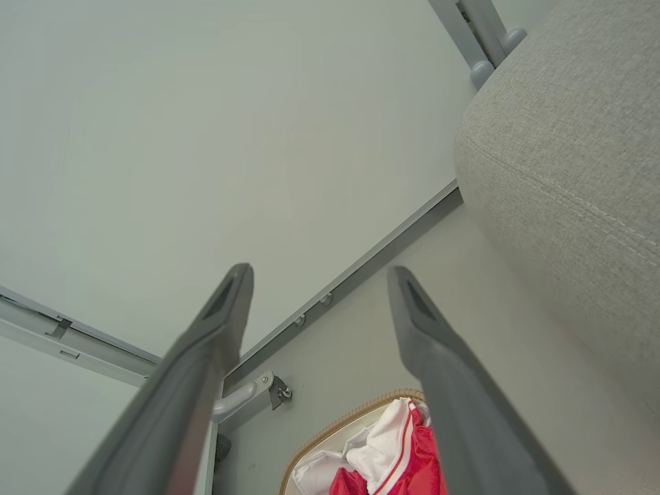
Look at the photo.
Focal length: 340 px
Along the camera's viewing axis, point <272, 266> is 29 inches out.
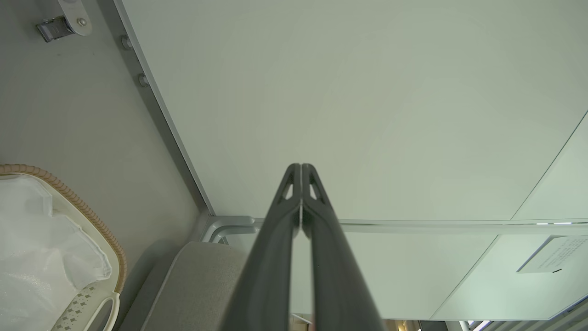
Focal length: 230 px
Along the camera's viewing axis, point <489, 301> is 41 inches out.
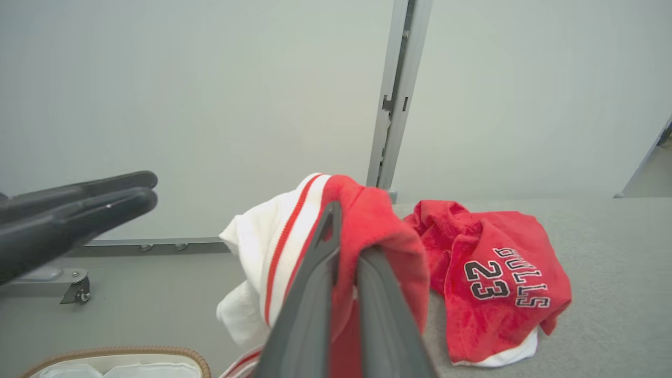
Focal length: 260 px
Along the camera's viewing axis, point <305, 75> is 23 inches out.
